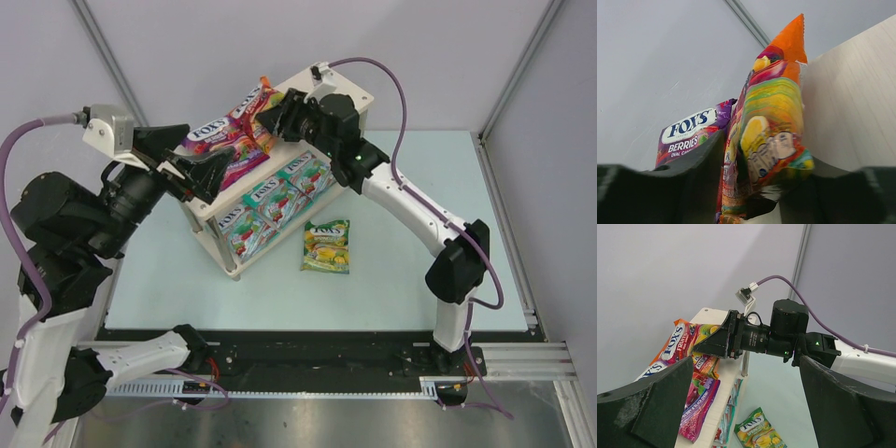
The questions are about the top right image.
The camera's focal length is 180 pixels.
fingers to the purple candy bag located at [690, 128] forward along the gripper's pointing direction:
4.8 cm
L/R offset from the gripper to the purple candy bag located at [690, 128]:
7.1 cm left
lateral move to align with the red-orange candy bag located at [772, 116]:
1.3 cm right
